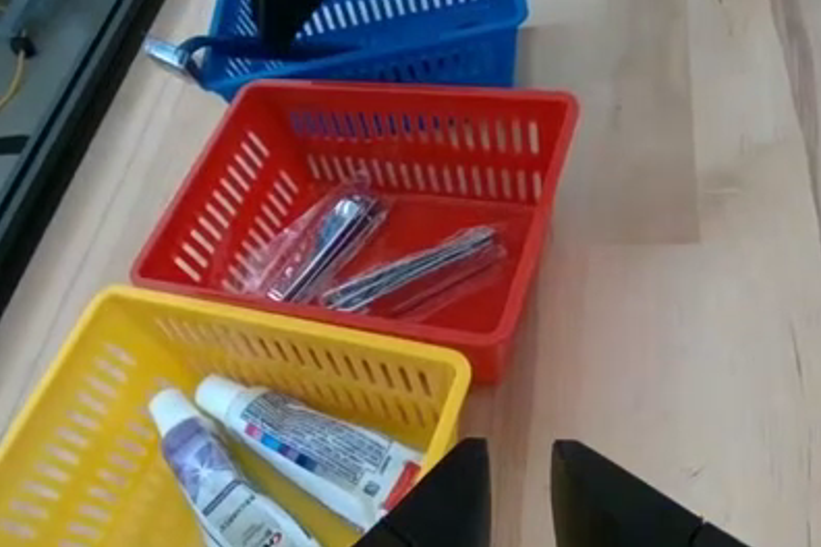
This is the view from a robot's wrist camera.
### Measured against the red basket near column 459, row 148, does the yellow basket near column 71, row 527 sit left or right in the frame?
left

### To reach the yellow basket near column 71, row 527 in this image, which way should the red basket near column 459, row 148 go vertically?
down

